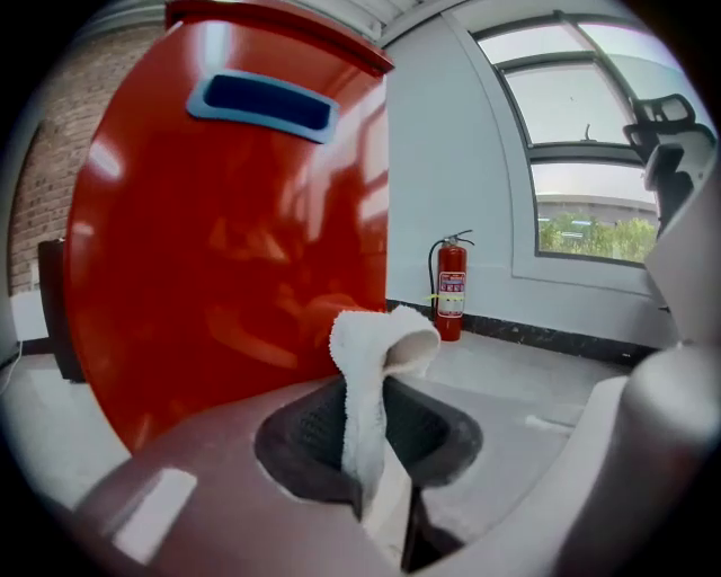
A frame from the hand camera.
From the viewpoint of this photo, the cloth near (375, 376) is 85 mm away.
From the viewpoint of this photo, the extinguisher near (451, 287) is 658 mm away.
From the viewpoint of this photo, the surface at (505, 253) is 622 mm away.
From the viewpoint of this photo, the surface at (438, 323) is 711 mm away.
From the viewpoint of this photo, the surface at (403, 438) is 72 mm away.
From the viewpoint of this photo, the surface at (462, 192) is 735 mm away.
